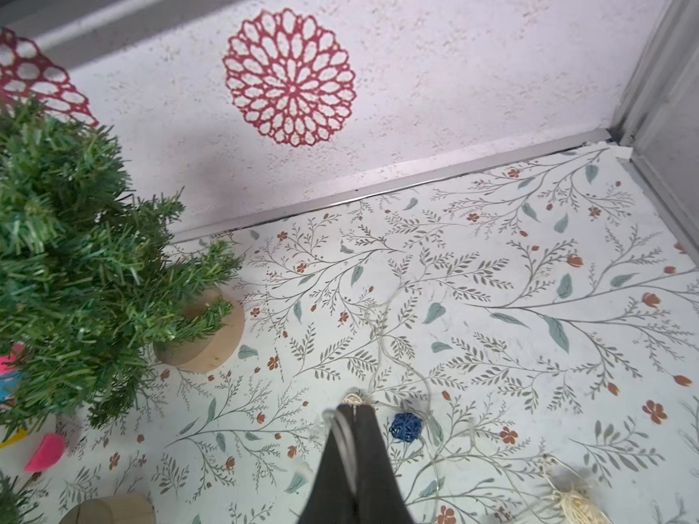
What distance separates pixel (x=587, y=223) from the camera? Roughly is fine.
36 cm.

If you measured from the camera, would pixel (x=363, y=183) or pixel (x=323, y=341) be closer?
Pixel (x=323, y=341).

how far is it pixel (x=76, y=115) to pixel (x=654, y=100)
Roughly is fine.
78 cm.

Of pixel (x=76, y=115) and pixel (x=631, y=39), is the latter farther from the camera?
Nope.

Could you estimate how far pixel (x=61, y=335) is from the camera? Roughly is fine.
23 cm.

